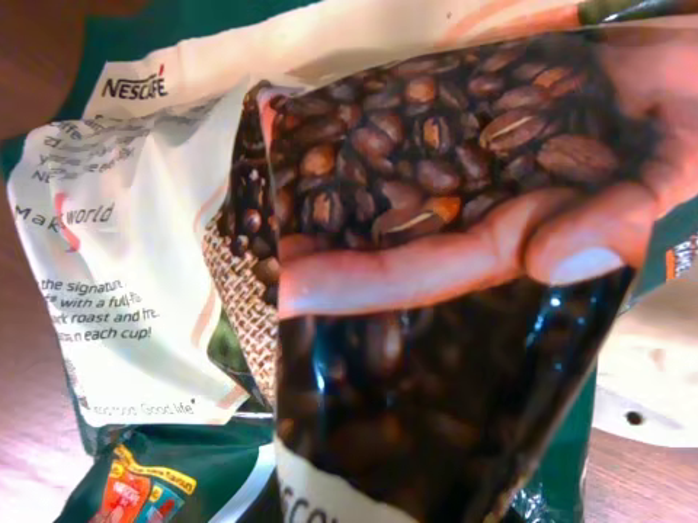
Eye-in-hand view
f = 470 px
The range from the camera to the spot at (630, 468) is 20.9 cm.
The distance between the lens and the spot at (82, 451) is 25.4 cm.
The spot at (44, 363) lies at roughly 25.4 cm from the camera.
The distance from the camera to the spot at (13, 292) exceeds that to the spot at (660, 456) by 4.8 cm.
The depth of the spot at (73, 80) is 24.2 cm.
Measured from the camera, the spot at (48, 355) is 25.3 cm away.
